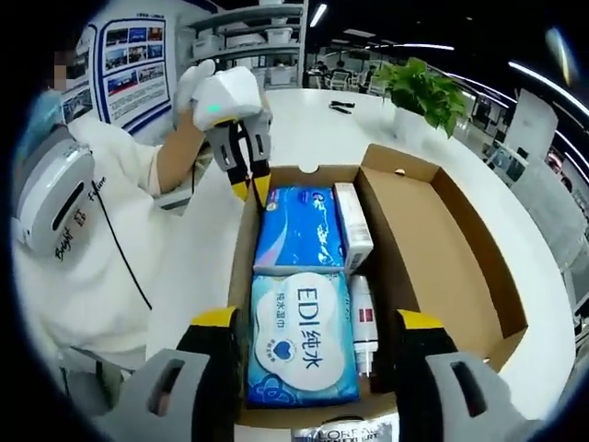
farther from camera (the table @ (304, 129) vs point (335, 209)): the table @ (304, 129)
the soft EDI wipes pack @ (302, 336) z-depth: 14.1 centimetres
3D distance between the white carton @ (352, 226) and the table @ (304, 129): 52.4 centimetres
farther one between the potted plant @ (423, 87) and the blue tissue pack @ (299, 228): the potted plant
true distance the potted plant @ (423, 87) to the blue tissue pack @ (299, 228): 61.0 centimetres
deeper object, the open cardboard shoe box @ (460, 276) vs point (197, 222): point (197, 222)
